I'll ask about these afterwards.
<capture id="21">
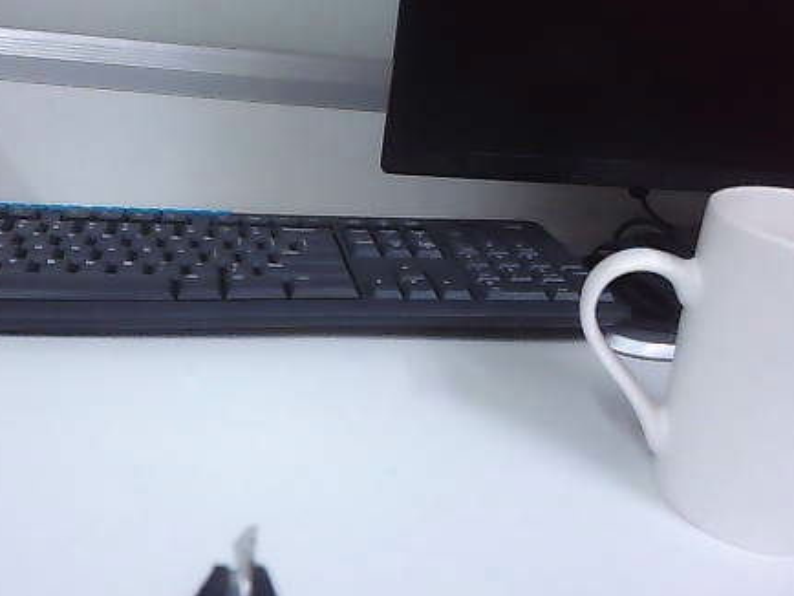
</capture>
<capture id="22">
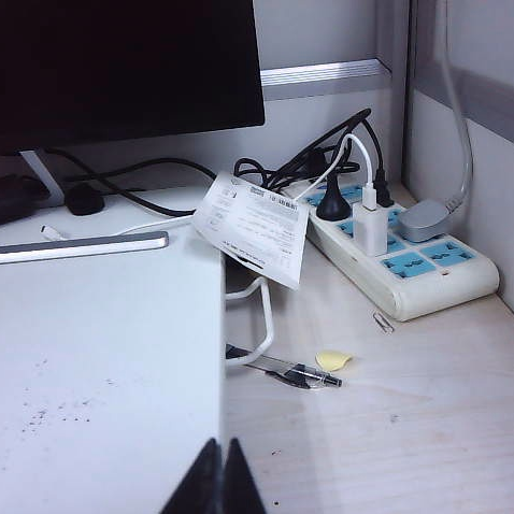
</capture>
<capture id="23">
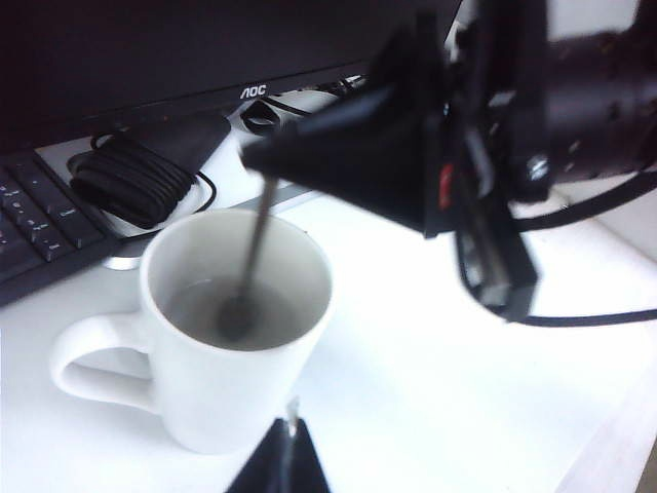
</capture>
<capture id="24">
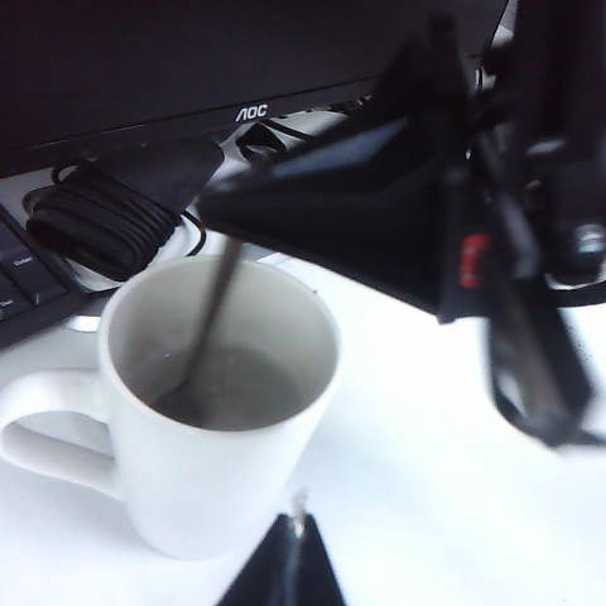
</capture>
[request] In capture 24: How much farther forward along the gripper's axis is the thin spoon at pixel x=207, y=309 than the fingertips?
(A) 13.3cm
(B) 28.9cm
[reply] (A) 13.3cm
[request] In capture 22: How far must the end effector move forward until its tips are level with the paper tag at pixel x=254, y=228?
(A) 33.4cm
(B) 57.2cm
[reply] (A) 33.4cm
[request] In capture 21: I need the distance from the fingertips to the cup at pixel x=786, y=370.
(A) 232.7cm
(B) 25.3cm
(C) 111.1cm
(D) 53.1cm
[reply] (B) 25.3cm
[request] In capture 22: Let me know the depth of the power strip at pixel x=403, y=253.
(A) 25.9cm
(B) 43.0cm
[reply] (B) 43.0cm
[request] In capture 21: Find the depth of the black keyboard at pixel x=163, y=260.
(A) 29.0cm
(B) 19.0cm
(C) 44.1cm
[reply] (C) 44.1cm
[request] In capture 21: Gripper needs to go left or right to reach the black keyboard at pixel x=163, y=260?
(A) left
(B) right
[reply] (A) left
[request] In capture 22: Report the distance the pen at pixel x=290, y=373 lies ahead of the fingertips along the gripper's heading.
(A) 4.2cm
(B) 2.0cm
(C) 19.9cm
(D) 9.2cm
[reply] (C) 19.9cm
